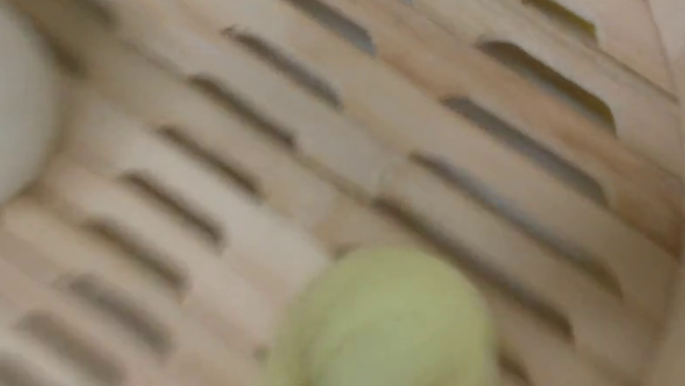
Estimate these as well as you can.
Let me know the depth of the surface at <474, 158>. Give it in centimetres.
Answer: Its depth is about 18.6 cm.
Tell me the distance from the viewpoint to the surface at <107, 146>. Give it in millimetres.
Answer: 190 mm or so.
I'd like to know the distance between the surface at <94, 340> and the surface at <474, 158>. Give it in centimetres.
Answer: It's about 9.9 cm.
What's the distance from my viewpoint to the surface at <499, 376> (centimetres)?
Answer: 17.7 cm from the camera.
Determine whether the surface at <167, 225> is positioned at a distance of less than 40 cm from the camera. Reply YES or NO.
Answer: YES
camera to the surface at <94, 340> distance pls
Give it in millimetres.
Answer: 184 mm.
